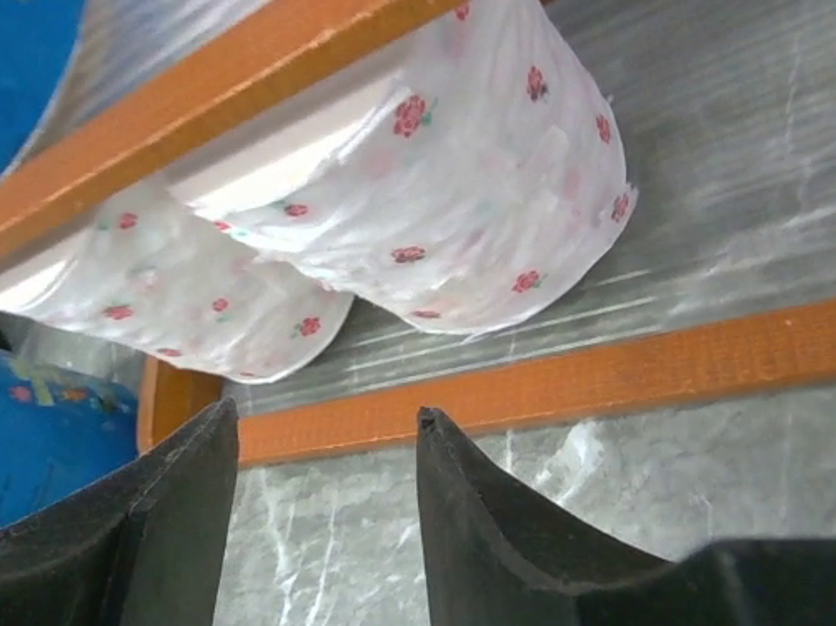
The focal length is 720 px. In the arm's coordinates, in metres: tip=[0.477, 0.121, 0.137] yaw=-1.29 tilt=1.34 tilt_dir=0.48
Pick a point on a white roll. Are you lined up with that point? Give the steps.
White roll: pixel (423, 182)
Going straight down, the gripper lands at: (580, 502)
Gap right in the image ≈ 0.015 m (measured in the arm's xy plane; from this camera angle, the point appears left of the landing spot)
Gap up in the image ≈ 0.061 m
Image right, in the arm's axes = (cos(yaw), sin(yaw)) = (cos(-1.29), sin(-1.29)) = (0.277, -0.961)
Image up, in the arm's axes = (-sin(yaw), cos(yaw)) = (0.961, 0.277)
Move = gap right × image right + gap up × image up = 0.015 × (0.277, -0.961) + 0.061 × (0.961, 0.277) = (0.063, 0.002) m
New position = tip + move = (0.477, 0.121) + (0.063, 0.002) = (0.540, 0.123) m
Distance to move = √(0.063² + 0.002²) = 0.063 m
Lined up (within 0.02 m)? 0.063 ≥ 0.02, so no
